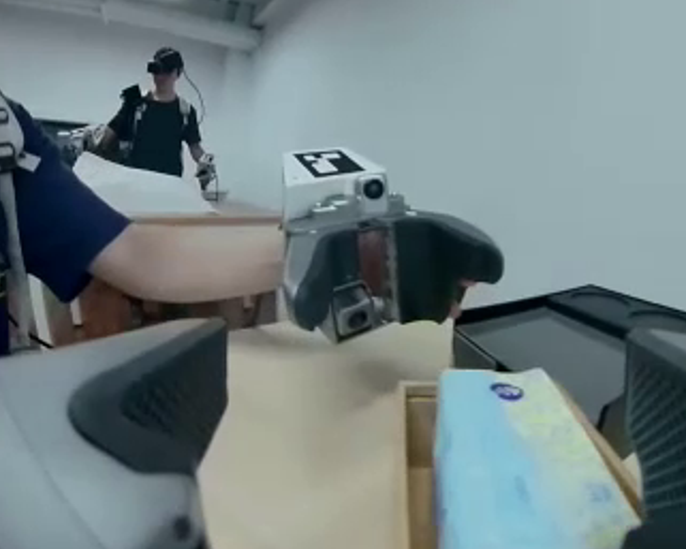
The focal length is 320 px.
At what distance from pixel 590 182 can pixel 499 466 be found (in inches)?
37.55

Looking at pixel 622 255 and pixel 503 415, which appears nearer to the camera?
pixel 503 415

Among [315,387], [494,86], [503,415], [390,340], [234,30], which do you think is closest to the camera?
[503,415]

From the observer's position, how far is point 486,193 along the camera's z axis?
3.475 ft

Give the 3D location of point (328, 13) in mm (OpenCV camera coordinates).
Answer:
(-184, -1707, 1729)

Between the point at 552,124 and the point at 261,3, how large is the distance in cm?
329.5

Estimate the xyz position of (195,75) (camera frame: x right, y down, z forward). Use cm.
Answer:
(-168.5, -198.9, 298.5)

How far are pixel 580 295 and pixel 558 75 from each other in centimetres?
81.4

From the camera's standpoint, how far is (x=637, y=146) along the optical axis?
602mm

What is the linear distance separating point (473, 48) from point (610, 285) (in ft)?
3.261

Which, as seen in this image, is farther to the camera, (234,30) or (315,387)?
(234,30)

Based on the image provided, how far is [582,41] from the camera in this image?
24.78 inches

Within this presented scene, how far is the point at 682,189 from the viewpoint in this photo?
0.534 metres

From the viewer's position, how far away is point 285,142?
7.736 feet

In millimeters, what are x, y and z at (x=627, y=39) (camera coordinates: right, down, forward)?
(796, -631, 521)

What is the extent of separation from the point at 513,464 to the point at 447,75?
133.9cm

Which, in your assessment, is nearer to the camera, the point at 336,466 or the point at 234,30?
the point at 336,466

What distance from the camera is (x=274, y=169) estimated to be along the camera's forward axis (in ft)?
8.450

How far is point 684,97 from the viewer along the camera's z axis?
0.454m

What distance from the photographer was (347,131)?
5.572 ft

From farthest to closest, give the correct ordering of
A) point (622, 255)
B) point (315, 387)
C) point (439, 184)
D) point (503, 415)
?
point (439, 184), point (622, 255), point (315, 387), point (503, 415)

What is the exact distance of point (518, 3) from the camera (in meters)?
0.753

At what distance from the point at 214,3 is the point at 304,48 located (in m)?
1.787
